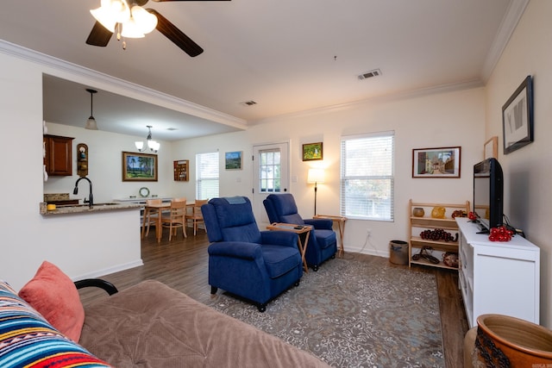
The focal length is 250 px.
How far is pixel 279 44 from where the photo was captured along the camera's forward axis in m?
2.49

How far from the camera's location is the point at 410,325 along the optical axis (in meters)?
2.10

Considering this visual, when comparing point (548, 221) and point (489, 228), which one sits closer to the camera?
point (548, 221)

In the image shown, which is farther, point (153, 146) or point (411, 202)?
point (153, 146)

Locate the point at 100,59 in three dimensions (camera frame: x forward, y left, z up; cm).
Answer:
(277, 196, 139)

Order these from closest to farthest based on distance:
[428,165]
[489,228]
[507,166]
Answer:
[489,228], [507,166], [428,165]

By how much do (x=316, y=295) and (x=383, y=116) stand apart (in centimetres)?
296

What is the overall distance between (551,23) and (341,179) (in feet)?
10.1

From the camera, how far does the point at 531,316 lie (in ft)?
5.14

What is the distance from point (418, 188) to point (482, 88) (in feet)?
5.06

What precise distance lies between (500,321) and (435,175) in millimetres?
2847

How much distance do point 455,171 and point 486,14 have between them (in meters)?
2.04

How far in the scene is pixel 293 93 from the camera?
385 cm

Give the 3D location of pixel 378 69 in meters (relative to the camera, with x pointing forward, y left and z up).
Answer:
(3.05, -1.26, 1.41)

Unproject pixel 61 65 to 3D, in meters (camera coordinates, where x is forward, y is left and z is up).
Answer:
(2.83, 2.45, 1.36)

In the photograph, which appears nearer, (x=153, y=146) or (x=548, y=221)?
(x=548, y=221)

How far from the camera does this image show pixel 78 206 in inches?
135

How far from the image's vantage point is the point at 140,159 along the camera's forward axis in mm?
6664

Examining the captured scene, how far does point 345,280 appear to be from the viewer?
305 cm

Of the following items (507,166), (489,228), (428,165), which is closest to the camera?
(489,228)

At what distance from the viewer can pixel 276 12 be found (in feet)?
6.70

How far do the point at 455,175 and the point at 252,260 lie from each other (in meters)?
3.11

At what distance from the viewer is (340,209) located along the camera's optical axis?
14.5 ft
